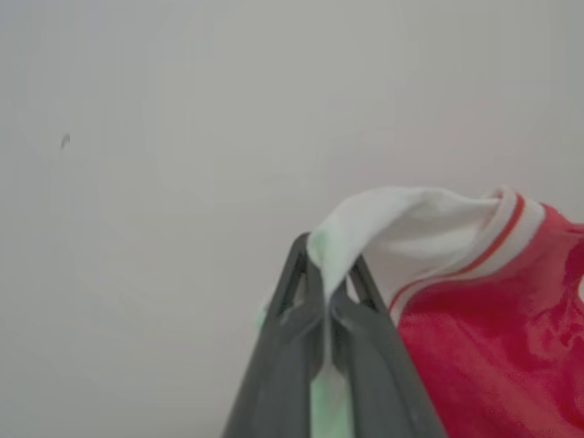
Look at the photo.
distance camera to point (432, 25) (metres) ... 0.236
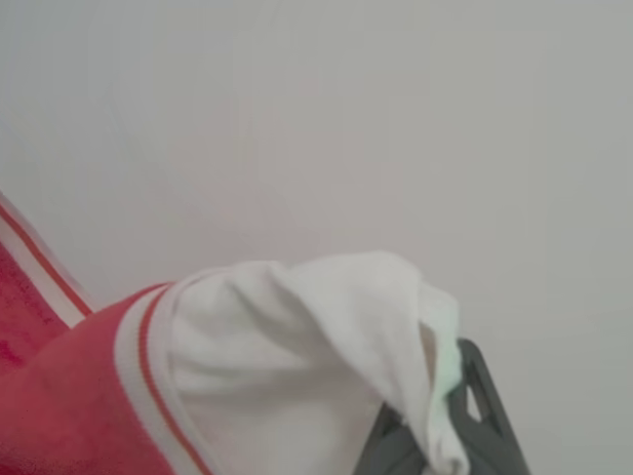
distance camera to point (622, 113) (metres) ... 0.200
